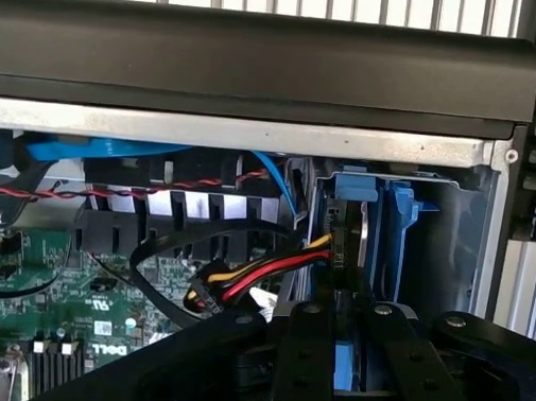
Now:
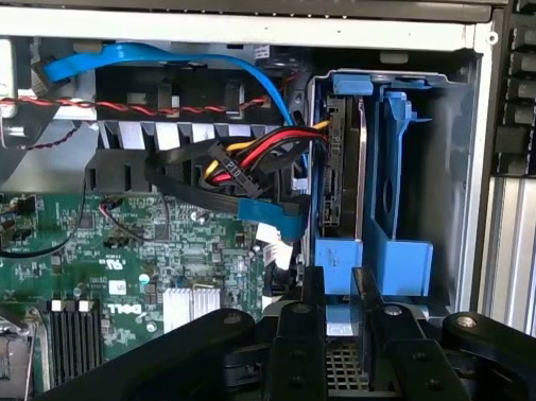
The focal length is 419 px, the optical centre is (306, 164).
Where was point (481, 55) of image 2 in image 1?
[498, 172]
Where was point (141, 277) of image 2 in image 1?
[128, 321]
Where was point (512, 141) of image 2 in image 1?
[518, 204]
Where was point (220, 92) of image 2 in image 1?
[216, 164]
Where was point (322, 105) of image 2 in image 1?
[322, 204]
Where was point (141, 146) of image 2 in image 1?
[131, 210]
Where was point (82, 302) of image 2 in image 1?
[65, 345]
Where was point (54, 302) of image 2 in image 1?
[36, 344]
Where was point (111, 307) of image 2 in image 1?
[96, 347]
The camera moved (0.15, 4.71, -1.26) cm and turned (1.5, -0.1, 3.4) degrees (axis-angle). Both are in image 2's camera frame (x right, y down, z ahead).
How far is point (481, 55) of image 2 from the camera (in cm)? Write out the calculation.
In image 1: (498, 172)
Lens distortion: small
With the camera's turn undone = (498, 172) rotated by (-1.5, 0.1, -3.4) degrees = (499, 172)
Disparity in y = 172 − 55 = 117 px
Pixels from centre = 172 − 164 = 8 px
Depth = (focal length × move down − pixels from centre × move ahead) ÷ disparity = (419 × 4.71 − 8 × (-1.26)) ÷ 117 = (1973.49 − (-10.08)) ÷ 117 = 1983.57 ÷ 117 = 17.0 cm
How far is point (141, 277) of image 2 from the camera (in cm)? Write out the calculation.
In image 1: (128, 321)
Lens distortion: small
With the camera's turn undone = (128, 321) rotated by (-1.5, 0.1, -3.4) degrees = (137, 344)
Disparity in y = 344 − 277 = 67 px
Pixels from centre = 344 − 164 = 180 px
Depth = (focal length × move down − pixels from centre × move ahead) ÷ disparity = (419 × 4.71 − 180 × (-1.26)) ÷ 67 = (1973.49 − (-226.8)) ÷ 67 = 2200.29 ÷ 67 = 32.8 cm
